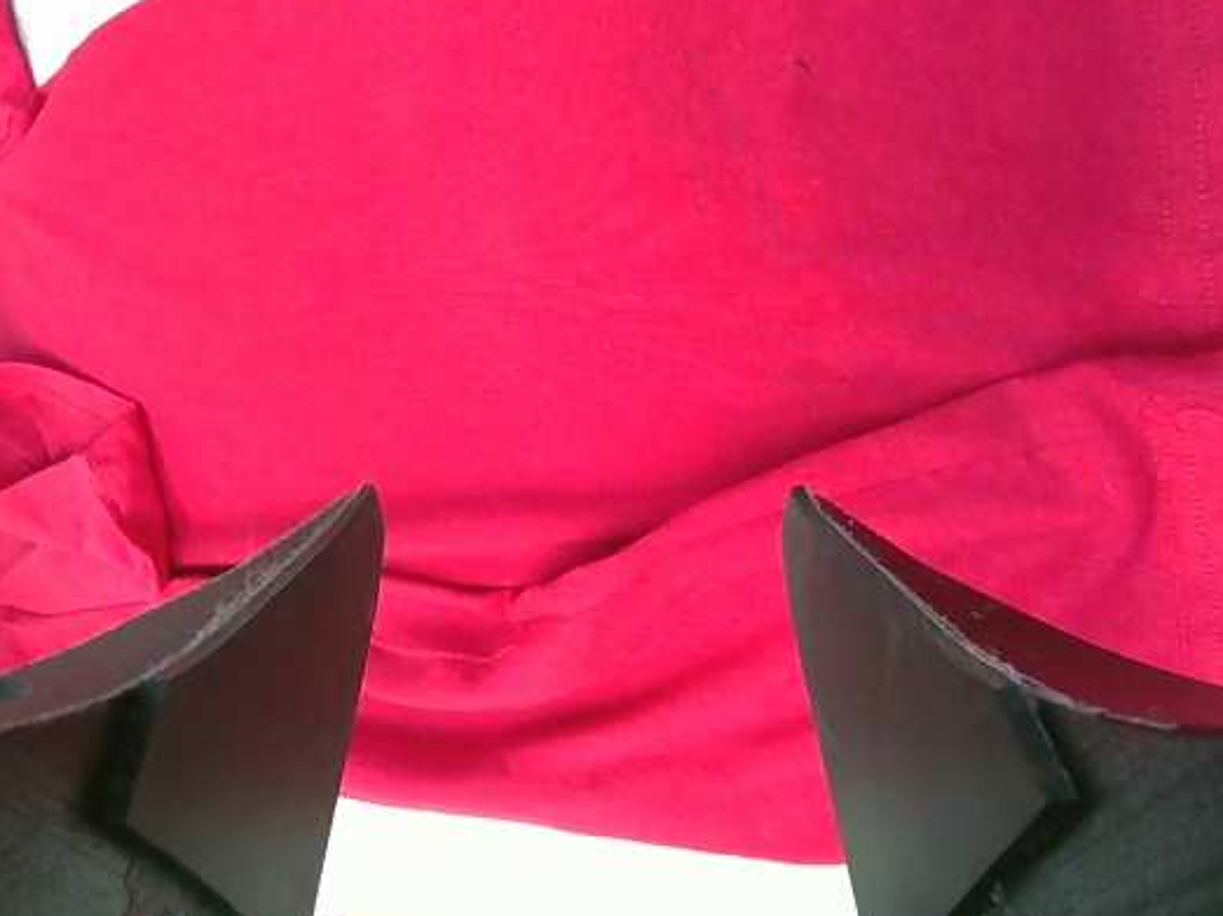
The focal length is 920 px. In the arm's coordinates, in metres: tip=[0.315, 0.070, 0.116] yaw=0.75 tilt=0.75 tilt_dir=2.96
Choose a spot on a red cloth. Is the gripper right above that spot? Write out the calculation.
Red cloth: pixel (603, 186)
Spot straight below the gripper: (778, 369)
Offset right in the image ~ -0.050 m
Offset up in the image ~ 0.045 m
Image right, in the arm's axes = (cos(yaw), sin(yaw)) = (cos(0.75), sin(0.75)) = (0.732, 0.682)
Image up, in the arm's axes = (-sin(yaw), cos(yaw)) = (-0.682, 0.732)
Move = offset right * image right + offset up * image up = -0.050 * (0.732, 0.682) + 0.045 * (-0.682, 0.732) = (-0.067, -0.001) m
Target = tip + move = (0.315, 0.070) + (-0.067, -0.001) = (0.248, 0.069) m
Length of the move = sqrt((-0.067)**2 + (-0.001)**2) = 0.067 m
Lined up (within 0.02 m)? 0.067 >= 0.02, so no
